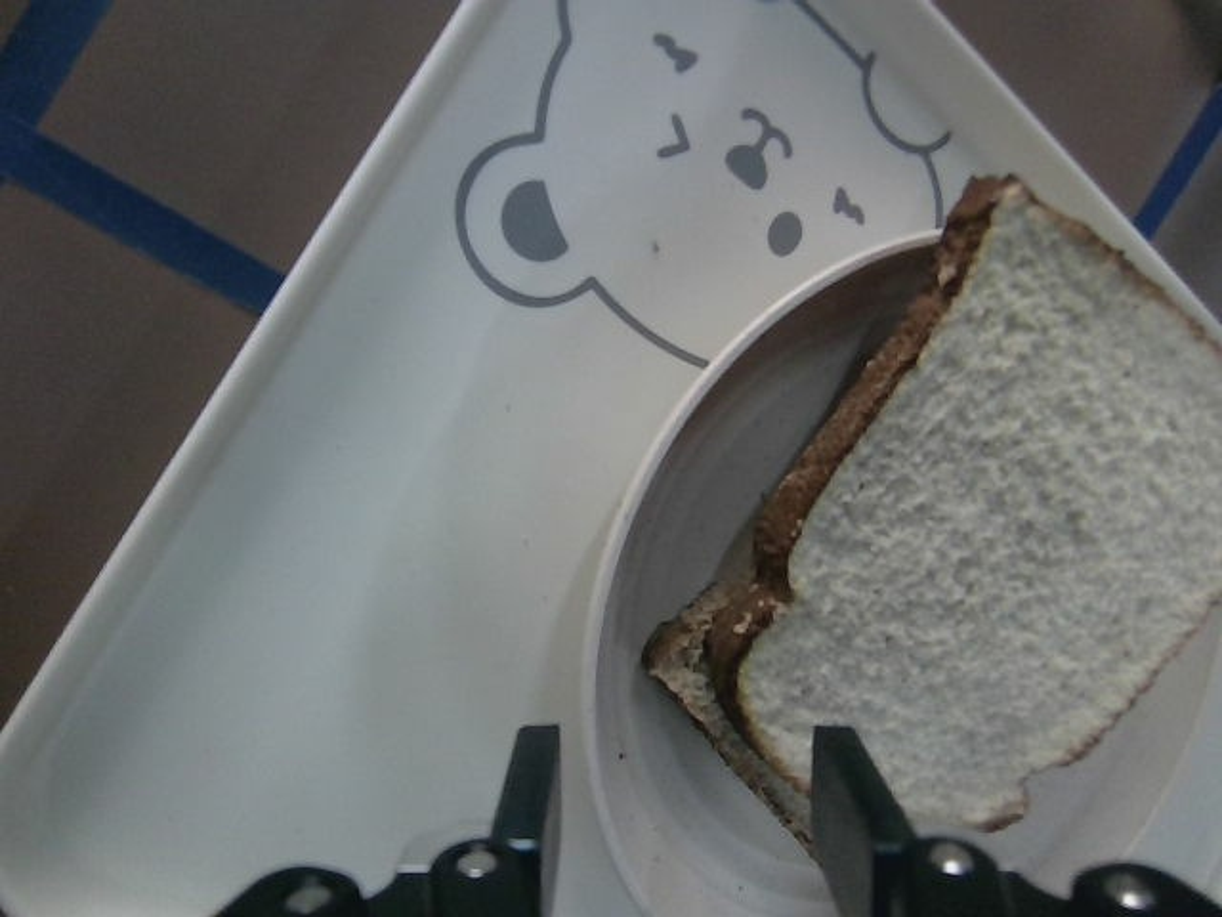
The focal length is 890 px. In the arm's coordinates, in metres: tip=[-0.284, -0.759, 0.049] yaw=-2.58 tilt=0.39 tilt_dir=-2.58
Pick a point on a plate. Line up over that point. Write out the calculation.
Plate: pixel (694, 841)
Spot straight below the gripper: (589, 688)
Error right in the picture ≈ 0.028 m
Error up in the picture ≈ -0.045 m
Picture right, in the arm's axes = (cos(yaw), sin(yaw)) = (cos(-2.58), sin(-2.58)) = (-0.846, -0.533)
Picture up, in the arm's axes = (-sin(yaw), cos(yaw)) = (0.533, -0.846)
Move = error right × picture right + error up × picture up = 0.028 × (-0.846, -0.533) + (-0.045) × (0.533, -0.846) = (-0.048, 0.023) m
Target = tip + move = (-0.284, -0.759) + (-0.048, 0.023) = (-0.332, -0.736) m
Length of the move = √((-0.048)² + 0.023²) = 0.053 m
Lined up already (within 0.02 m)? 0.053 ≥ 0.02, so no
